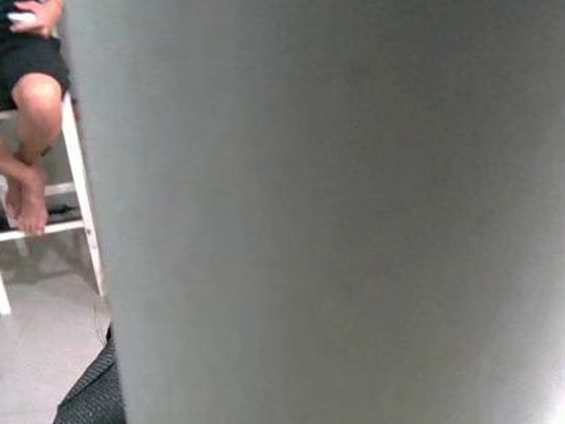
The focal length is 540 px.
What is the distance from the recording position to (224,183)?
43 millimetres

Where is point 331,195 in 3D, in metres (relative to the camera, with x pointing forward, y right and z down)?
(0.043, 0.004, -0.001)

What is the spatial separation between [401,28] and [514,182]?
15 millimetres

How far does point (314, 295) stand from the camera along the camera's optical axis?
0.150ft

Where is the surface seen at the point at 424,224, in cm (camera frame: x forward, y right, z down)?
(4.3, 1.1, 0.1)

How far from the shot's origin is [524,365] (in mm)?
50

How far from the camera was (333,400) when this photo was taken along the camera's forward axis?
50mm

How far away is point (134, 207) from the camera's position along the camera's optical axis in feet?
0.156

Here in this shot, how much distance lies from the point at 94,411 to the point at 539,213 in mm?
56

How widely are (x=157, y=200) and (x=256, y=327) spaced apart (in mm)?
14

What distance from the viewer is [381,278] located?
4.5 centimetres

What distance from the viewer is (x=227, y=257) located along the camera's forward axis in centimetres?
4.6

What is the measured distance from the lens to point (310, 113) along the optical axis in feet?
0.133

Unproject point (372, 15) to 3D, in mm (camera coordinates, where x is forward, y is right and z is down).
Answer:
(38, 6, -14)

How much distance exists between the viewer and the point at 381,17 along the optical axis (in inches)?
1.50
